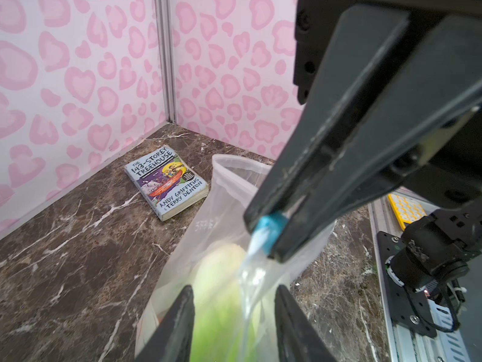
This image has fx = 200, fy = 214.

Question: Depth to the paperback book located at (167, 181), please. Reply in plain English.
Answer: The camera is separated from the paperback book located at (167, 181) by 509 mm.

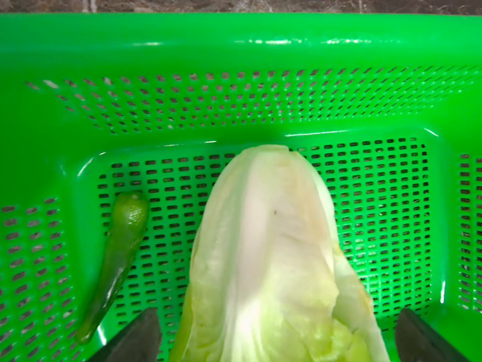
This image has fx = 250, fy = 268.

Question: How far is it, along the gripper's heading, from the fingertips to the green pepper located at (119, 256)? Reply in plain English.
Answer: The along-axis distance from the fingertips to the green pepper located at (119, 256) works out to 74 mm.

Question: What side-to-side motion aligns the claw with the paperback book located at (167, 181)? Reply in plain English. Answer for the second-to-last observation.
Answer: I need to move sideways to line up with the paperback book located at (167, 181), and the move is 159 mm to the left.

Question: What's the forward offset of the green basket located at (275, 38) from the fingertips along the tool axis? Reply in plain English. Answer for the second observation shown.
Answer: The remaining forward travel before the fingers are even with the green basket located at (275, 38) is 55 mm.

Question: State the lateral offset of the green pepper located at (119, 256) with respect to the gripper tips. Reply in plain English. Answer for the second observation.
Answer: Measured left/right from the fingertips, the green pepper located at (119, 256) sits 109 mm to the left.

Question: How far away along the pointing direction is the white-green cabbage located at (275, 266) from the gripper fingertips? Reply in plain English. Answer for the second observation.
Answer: The white-green cabbage located at (275, 266) lies ahead of the gripper tips, along the gripper axis, by 20 mm.

